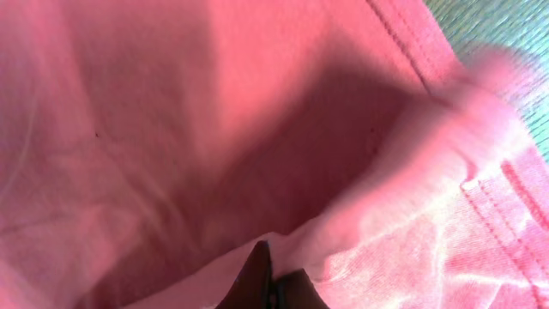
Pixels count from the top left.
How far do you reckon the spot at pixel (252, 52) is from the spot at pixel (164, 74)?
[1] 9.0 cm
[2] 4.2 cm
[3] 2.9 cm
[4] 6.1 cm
[2]
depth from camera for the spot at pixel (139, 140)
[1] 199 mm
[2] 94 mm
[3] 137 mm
[3]
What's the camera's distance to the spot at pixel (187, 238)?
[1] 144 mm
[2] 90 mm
[1]
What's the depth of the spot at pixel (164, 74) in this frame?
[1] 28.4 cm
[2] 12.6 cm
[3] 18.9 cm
[2]
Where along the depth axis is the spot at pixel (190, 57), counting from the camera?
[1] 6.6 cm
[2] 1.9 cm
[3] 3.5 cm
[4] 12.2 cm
[4]
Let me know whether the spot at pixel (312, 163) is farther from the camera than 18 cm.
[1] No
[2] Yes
[1]
